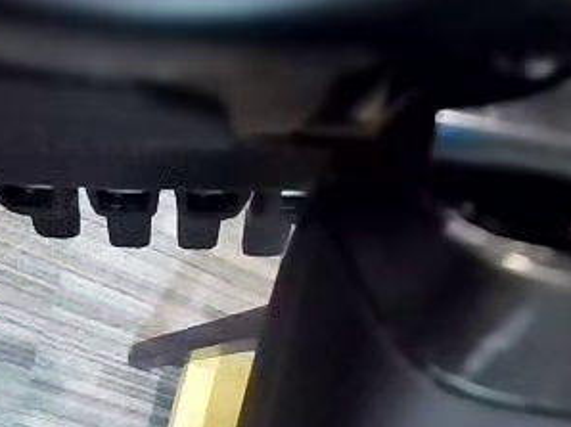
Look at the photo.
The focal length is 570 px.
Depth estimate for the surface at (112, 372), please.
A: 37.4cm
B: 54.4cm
B
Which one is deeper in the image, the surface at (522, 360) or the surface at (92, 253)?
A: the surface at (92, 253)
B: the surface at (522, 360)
A
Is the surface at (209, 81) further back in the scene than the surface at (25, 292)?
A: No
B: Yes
A
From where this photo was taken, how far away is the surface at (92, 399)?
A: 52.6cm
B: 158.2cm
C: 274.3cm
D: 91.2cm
A
